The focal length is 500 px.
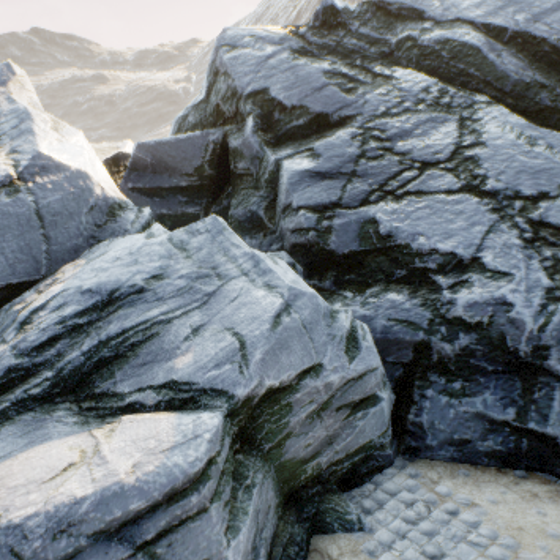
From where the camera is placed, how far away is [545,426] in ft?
23.4

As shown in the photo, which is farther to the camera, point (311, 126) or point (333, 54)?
point (333, 54)

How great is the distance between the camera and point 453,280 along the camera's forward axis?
7.88 m

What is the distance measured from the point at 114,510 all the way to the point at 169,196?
34.3ft

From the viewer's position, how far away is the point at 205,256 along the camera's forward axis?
7765mm

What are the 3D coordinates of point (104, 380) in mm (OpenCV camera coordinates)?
(-2219, 1273, 6060)

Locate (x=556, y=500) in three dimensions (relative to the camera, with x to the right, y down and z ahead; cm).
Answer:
(349, 286, 680)

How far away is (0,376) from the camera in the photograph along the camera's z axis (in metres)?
6.07

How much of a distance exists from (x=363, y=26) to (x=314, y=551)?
12.0m

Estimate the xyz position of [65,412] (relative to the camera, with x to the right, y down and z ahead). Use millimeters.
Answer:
(-2584, 1590, 5693)

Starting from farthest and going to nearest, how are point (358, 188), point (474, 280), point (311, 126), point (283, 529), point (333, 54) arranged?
point (333, 54) > point (311, 126) > point (358, 188) > point (474, 280) > point (283, 529)

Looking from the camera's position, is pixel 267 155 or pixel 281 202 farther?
pixel 267 155

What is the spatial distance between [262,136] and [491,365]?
269 inches

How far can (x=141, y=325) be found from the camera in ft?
21.4

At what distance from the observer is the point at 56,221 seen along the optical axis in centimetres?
900

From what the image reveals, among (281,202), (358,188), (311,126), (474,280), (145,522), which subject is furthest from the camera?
(311,126)

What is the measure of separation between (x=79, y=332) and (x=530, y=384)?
6.20 m

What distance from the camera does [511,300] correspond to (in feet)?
23.9

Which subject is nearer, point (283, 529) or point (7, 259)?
point (283, 529)

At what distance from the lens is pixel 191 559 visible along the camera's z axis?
4288mm

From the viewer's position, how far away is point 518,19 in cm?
1155

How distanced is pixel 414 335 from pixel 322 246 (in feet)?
7.37

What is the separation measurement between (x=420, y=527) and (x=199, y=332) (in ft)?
12.2
